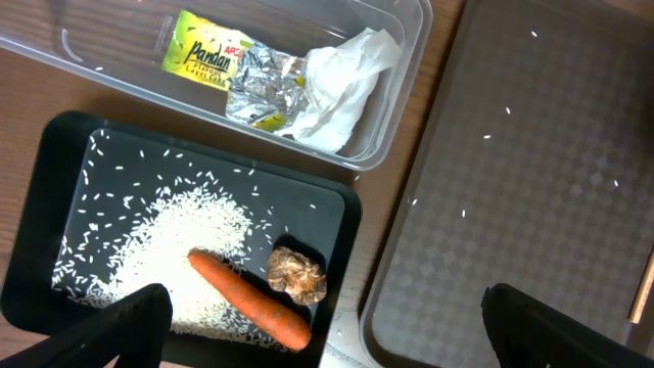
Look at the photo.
the point at 195,26 observed depth: 12 in
point-to-point distance the point at 225,353–the point at 195,26: 12 in
depth reading for the point at 225,353: 12 in
range to the point at 622,216: 13 in
the point at 629,136 z-depth: 13 in
depth reading for the point at 555,145: 13 in
